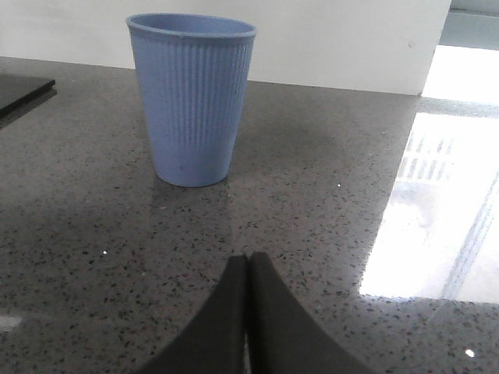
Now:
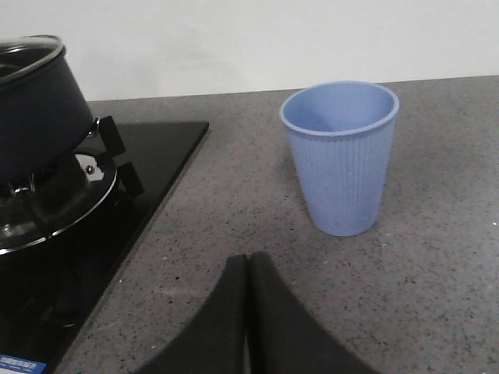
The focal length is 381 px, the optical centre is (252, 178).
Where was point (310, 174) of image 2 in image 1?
[153, 91]
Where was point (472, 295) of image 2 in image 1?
[312, 238]
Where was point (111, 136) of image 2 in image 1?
out of view
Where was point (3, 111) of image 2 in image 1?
out of view
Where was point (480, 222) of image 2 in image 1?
[326, 183]
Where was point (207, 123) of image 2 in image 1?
[51, 80]
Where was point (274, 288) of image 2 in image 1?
on the gripper
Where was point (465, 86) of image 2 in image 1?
[324, 92]
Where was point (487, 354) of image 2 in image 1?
[323, 287]
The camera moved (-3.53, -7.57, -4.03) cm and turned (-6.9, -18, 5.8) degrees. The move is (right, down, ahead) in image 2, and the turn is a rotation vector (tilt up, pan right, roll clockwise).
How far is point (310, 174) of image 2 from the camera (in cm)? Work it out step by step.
Same point in image 1: (153, 91)
Lens distortion: small
With the camera's turn undone = (153, 91) rotated by (6.9, 18, -5.8) degrees = (263, 49)
Shift in y = 49 − 174 = -125 px
Pixels from centre = 49 − 178 = -129 px
Depth = (focal length × move down − pixels from centre × move ahead) ÷ shift = (381 × (-7.57) − (-129) × (-4.03)) ÷ (-125) = (-2884.17 − 519.87) ÷ (-125) = -3404.04 ÷ (-125) = 27.2 cm
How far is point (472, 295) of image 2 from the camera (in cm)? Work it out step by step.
Same point in image 1: (312, 238)
Lens distortion: small
With the camera's turn undone = (312, 238) rotated by (6.9, 18, -5.8) degrees = (448, 182)
Shift in y = 182 − 295 = -113 px
Pixels from centre = 182 − 178 = 4 px
Depth = (focal length × move down − pixels from centre × move ahead) ÷ shift = (381 × (-7.57) − 4 × (-4.03)) ÷ (-113) = (-2884.17 − (-16.12)) ÷ (-113) = -2868.05 ÷ (-113) = 25.4 cm
